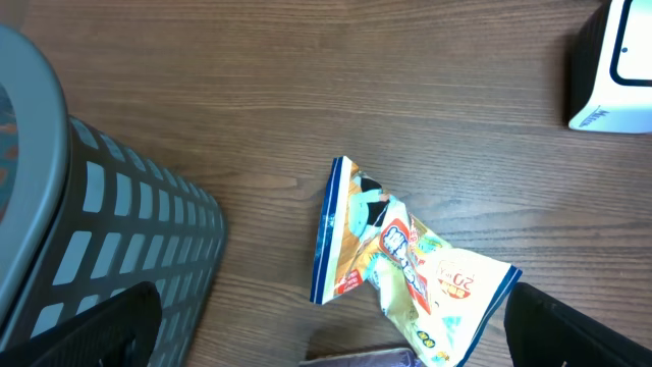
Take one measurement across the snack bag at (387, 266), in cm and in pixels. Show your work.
Physical span ≈ 18.1 cm
Edges: (320, 223), (483, 327)
Span in the image = √((483 - 320)² + (327 - 223)²) = 193 px
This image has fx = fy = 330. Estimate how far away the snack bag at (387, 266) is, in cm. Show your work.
Distance = focal length · physical span / span in the image = 330 · 18.1 / 193 = 30.9 cm
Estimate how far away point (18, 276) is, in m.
0.121
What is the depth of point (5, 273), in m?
0.119
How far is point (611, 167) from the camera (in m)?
0.350
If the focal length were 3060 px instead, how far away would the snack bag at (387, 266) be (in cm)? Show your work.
Distance = focal length · physical span / span in the image = 3060 · 18.1 / 193 = 287.0 cm
